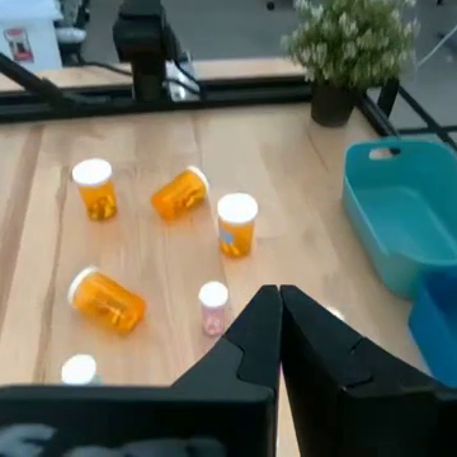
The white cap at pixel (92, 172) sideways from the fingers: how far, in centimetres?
18.2 cm left

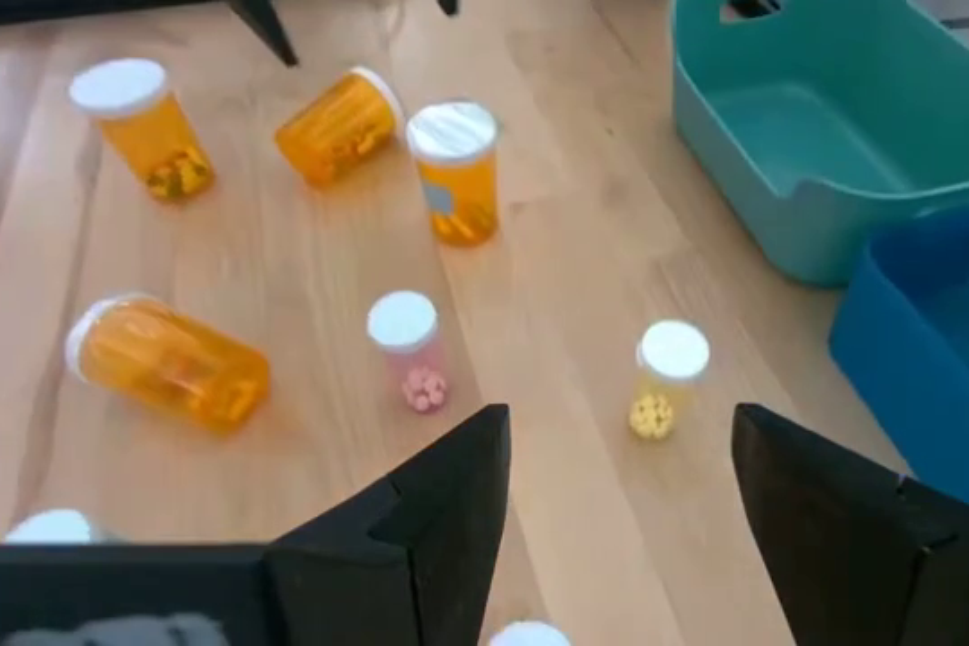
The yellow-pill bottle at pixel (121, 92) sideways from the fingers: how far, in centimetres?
24.0 cm left

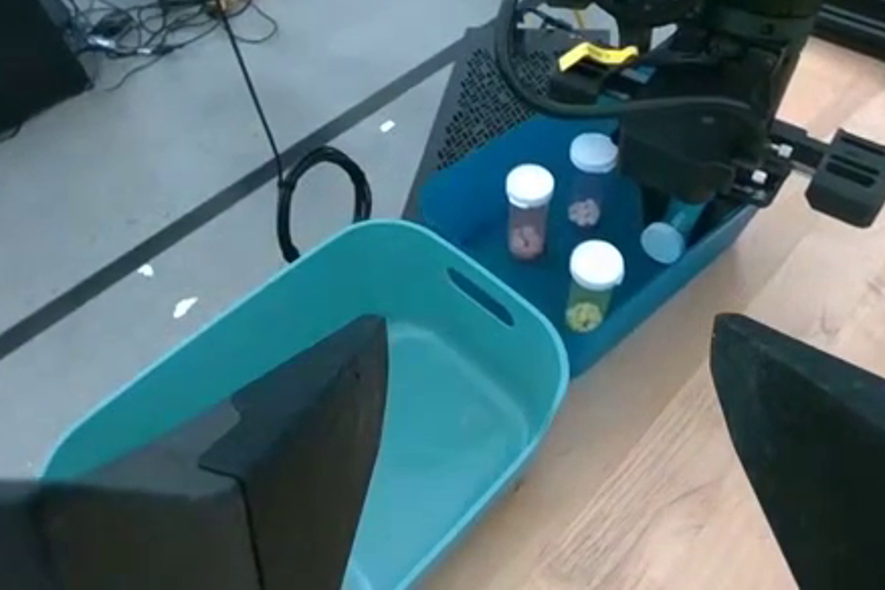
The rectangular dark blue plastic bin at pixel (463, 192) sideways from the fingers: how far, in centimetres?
2.8 cm left

